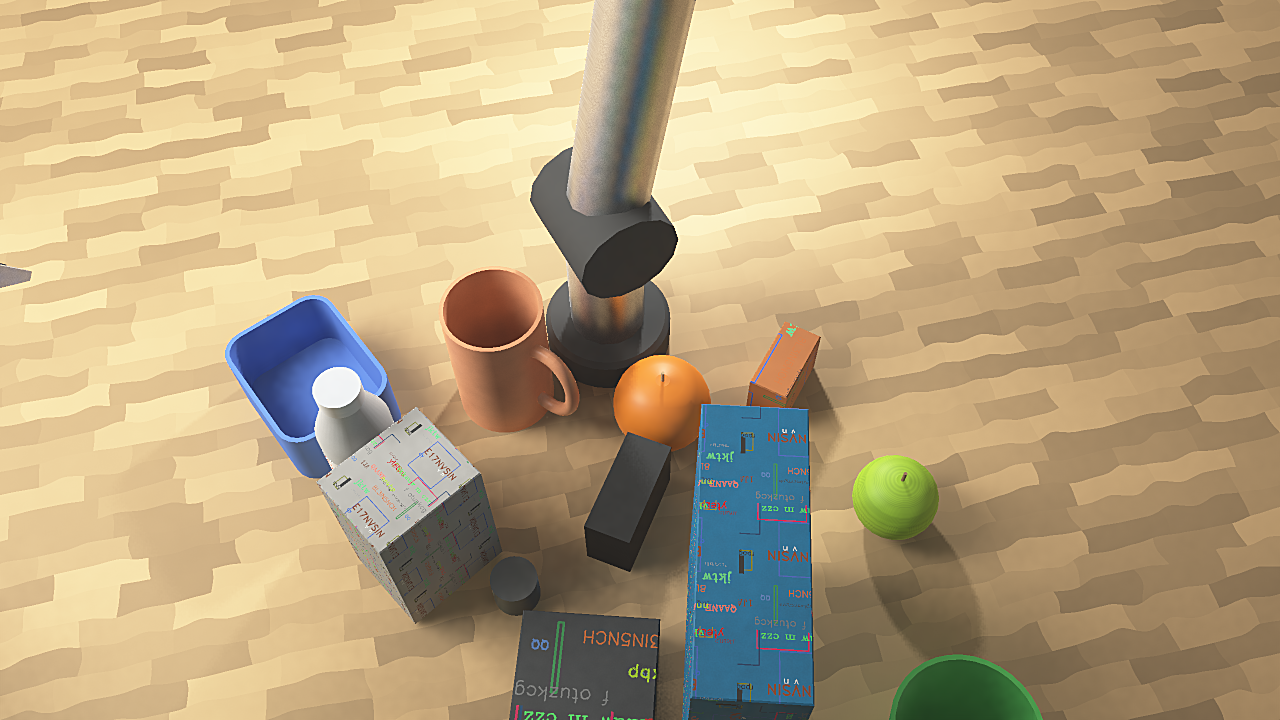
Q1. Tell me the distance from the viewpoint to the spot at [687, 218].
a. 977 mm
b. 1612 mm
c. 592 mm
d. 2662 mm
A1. a

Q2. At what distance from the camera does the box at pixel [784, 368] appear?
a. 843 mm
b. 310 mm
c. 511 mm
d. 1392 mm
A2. a

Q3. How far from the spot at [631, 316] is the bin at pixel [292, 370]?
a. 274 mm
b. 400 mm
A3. a

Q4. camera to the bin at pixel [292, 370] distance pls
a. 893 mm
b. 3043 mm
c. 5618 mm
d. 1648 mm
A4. a

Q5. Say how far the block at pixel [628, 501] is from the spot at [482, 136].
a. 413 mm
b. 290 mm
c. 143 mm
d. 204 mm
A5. a

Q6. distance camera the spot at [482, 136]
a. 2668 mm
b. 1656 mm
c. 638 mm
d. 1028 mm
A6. d

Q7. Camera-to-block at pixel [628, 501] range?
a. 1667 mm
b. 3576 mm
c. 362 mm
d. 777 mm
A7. d

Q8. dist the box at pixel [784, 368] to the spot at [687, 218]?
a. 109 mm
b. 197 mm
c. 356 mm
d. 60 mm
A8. b

